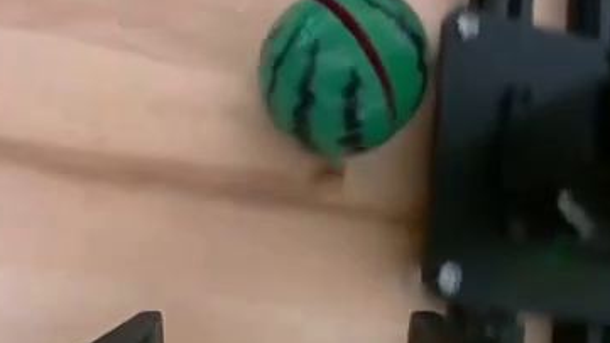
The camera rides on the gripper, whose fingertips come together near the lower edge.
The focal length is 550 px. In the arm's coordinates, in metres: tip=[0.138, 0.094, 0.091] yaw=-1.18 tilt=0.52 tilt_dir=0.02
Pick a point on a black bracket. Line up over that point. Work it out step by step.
Black bracket: pixel (534, 185)
Where the gripper would land: (214, 320)
Gap right in the picture ≈ 0.117 m
Gap up in the picture ≈ 0.050 m
Picture right, in the arm's axes = (cos(yaw), sin(yaw)) = (cos(-1.18), sin(-1.18)) = (0.381, -0.925)
Picture up, in the arm's axes = (-sin(yaw), cos(yaw)) = (0.925, 0.381)
Move = gap right × picture right + gap up × picture up = 0.117 × (0.381, -0.925) + 0.050 × (0.925, 0.381) = (0.091, -0.089) m
New position = tip + move = (0.138, 0.094) + (0.091, -0.089) = (0.229, 0.005) m
Distance to move = √(0.091² + (-0.089)²) = 0.127 m
Lined up before moving (within 0.02 m)? 0.127 ≥ 0.02, so no
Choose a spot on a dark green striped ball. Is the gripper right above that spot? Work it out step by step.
Dark green striped ball: pixel (345, 66)
Where the gripper would land: (214, 320)
Gap right in the picture ≈ 0.039 m
Gap up in the picture ≈ 0.088 m
Picture right, in the arm's axes = (cos(yaw), sin(yaw)) = (cos(-1.18), sin(-1.18)) = (0.381, -0.925)
Picture up, in the arm's axes = (-sin(yaw), cos(yaw)) = (0.925, 0.381)
Move = gap right × picture right + gap up × picture up = 0.039 × (0.381, -0.925) + 0.088 × (0.925, 0.381) = (0.096, -0.003) m
New position = tip + move = (0.138, 0.094) + (0.096, -0.003) = (0.234, 0.091) m
Distance to move = √(0.096² + (-0.003)²) = 0.096 m
Lined up (within 0.02 m)? 0.096 ≥ 0.02, so no
